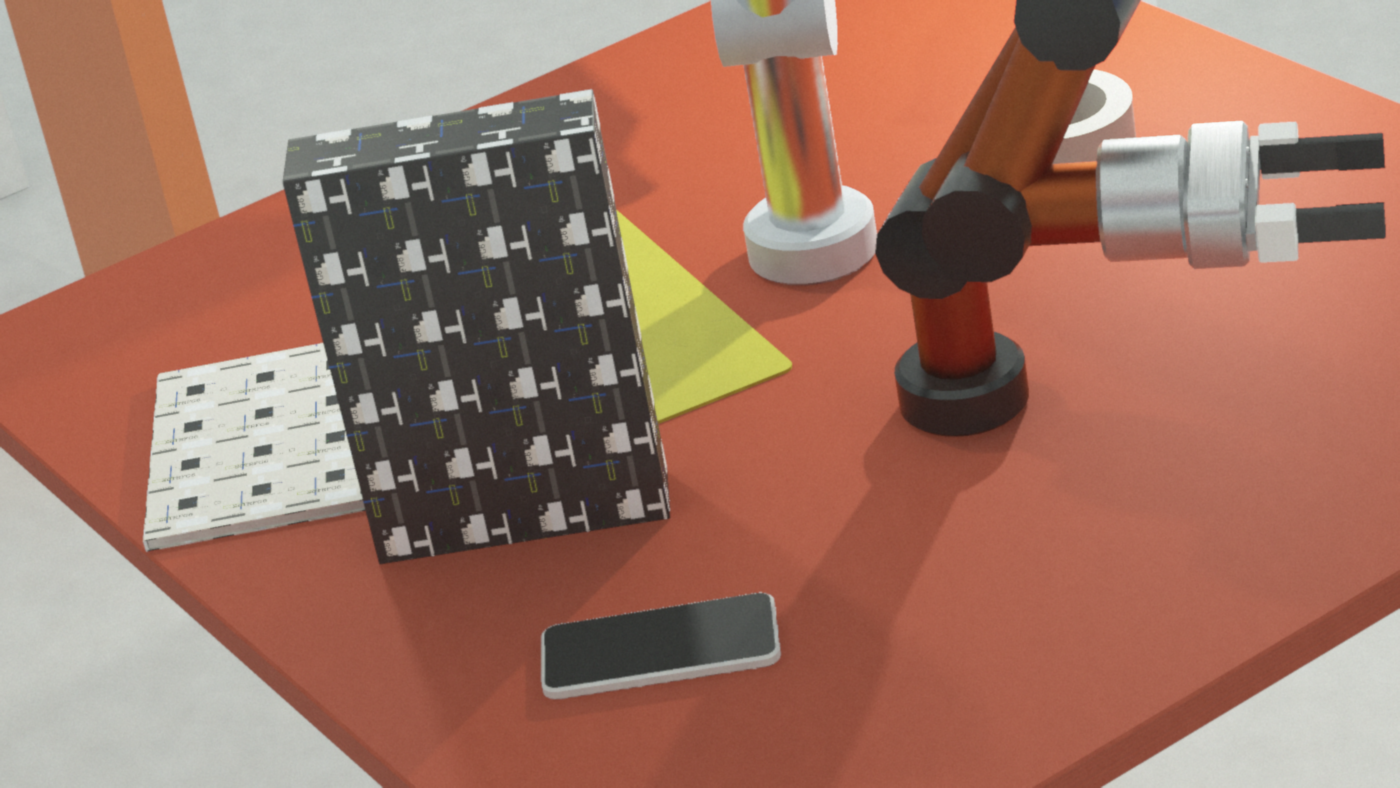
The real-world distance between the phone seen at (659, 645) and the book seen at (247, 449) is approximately 0.41 m.
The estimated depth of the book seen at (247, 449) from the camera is 2.28 m.
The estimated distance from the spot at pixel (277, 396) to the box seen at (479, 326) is 0.32 m.
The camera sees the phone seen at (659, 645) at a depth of 2.01 m.
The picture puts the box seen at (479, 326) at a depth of 2.06 m.
